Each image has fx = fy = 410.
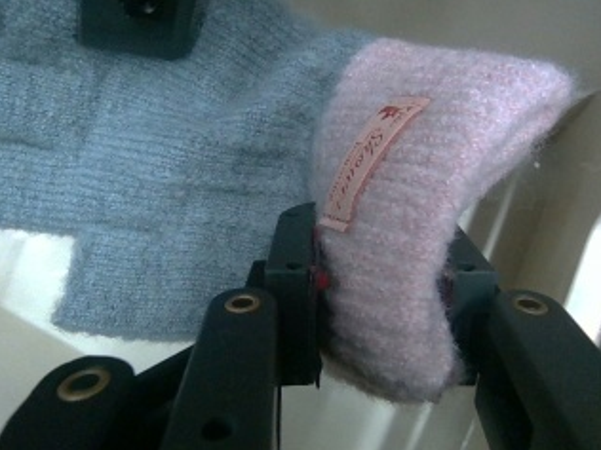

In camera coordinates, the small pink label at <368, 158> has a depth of 81 mm.
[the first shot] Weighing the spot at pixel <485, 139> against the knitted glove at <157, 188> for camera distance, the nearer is the spot at pixel <485, 139>.
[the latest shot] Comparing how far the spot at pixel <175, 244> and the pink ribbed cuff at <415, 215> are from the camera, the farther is the spot at pixel <175, 244>.
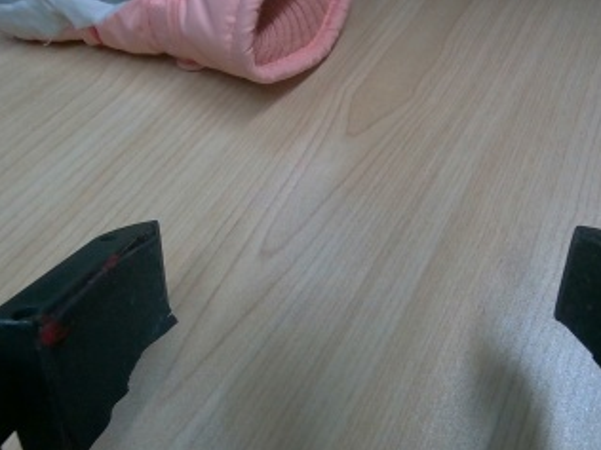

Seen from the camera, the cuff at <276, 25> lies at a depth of 181 mm.
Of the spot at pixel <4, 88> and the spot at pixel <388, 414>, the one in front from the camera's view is the spot at pixel <388, 414>.
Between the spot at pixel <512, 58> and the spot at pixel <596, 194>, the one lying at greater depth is the spot at pixel <512, 58>.
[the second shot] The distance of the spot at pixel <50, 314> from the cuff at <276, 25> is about 160 mm.
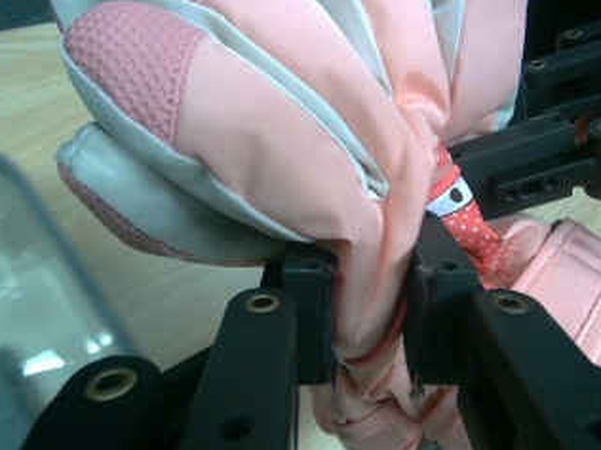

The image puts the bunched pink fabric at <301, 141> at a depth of 73 mm.
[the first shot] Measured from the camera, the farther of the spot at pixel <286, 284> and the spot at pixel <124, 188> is the spot at pixel <124, 188>.
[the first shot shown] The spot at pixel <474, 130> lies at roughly 72 mm from the camera.
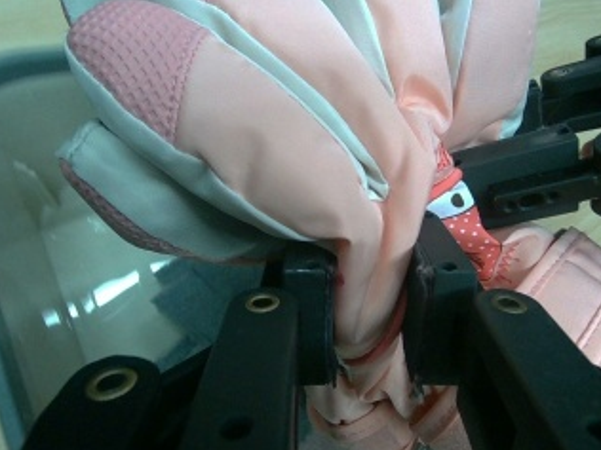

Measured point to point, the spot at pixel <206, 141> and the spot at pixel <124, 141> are 15 mm apart.
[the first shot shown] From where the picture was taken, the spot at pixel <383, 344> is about 73 mm away.
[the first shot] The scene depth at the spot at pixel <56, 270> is 214 mm.
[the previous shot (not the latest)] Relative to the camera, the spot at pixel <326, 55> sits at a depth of 74 mm.
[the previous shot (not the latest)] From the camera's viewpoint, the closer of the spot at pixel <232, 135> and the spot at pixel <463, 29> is the spot at pixel <232, 135>.
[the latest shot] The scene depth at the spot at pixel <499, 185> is 94 mm.
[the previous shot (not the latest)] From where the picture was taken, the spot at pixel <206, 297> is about 273 mm away.
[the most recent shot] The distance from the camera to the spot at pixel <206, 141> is 72 mm.
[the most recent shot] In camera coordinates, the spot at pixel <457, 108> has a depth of 90 mm.
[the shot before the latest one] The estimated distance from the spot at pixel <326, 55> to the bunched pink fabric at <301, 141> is 17 mm.
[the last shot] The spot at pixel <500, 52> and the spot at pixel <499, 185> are 37 mm apart.
